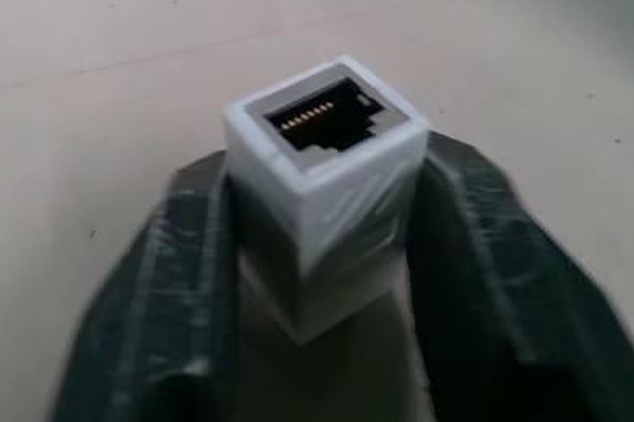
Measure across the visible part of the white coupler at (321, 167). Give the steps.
Physical span: about 3.2 cm
Endpoints: (284, 82), (378, 298)
Apparent span = sqrt((378 - 284)^2 + (298 - 82)^2) = 236 px
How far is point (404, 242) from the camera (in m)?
0.10
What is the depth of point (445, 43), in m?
0.15
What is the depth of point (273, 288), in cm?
9.5
